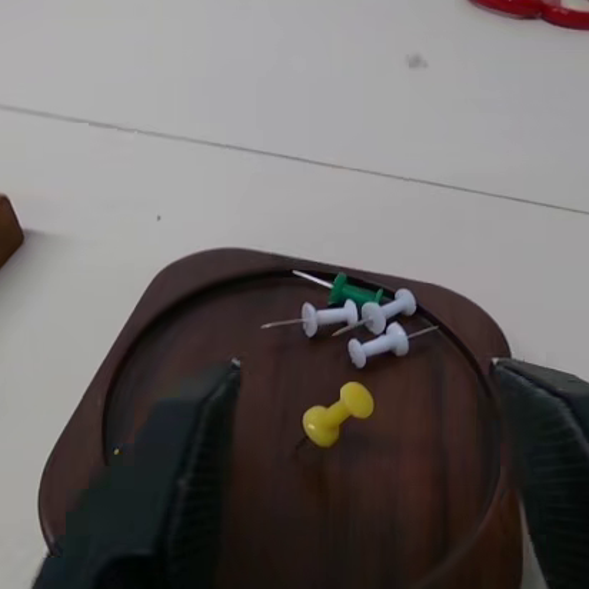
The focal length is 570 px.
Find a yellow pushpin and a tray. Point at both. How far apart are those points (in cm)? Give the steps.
Yellow pushpin: at (322, 421), depth ~ 13.8 cm
Tray: at (372, 546), depth ~ 12.8 cm
Difference across the image ~ 2.9 cm
Depth difference = 13.8 - 12.8 = 1.0 cm
Distance = sqrt(difference across the image**2 + depth difference**2) = sqrt(2.9**2 + 1.0**2) = 3.1 cm
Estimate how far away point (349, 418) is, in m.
0.150
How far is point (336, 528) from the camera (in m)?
0.130
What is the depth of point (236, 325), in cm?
16.8
